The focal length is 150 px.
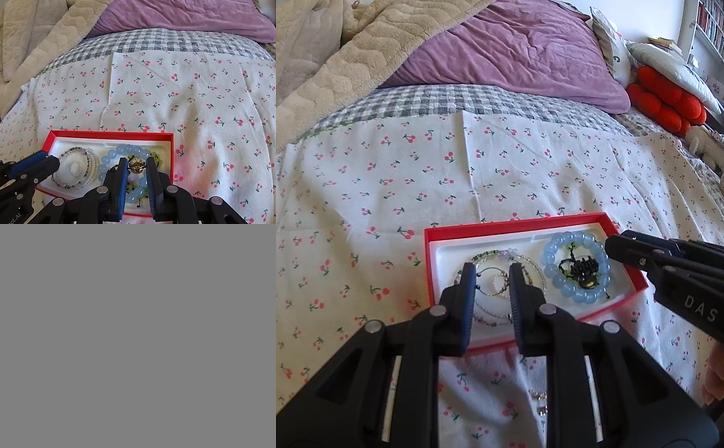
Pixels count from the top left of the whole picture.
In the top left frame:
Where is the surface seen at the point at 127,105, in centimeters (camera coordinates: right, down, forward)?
(-1.9, -1.1, 25.9)

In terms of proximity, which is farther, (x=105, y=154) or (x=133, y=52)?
(x=133, y=52)

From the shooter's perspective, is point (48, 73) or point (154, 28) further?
point (154, 28)

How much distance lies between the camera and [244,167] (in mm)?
150

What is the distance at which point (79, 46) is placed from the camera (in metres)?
0.445

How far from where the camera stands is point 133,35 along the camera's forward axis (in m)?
0.399

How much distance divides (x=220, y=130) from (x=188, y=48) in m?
0.215

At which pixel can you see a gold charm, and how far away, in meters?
(136, 167), 0.120 meters

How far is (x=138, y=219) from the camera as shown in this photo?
0.141m

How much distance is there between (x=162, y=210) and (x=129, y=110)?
199 mm

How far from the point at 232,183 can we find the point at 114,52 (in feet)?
1.202

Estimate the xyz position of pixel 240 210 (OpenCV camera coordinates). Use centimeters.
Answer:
(13.0, 11.8, 11.6)

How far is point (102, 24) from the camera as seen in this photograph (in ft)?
1.548

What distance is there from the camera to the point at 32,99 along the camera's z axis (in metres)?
0.371

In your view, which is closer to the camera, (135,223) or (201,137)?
(135,223)

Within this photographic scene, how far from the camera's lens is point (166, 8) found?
1.382ft

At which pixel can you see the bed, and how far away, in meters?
[219, 105], 0.213 meters

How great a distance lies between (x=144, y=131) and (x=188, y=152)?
7.5 centimetres

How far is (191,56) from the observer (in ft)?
0.942
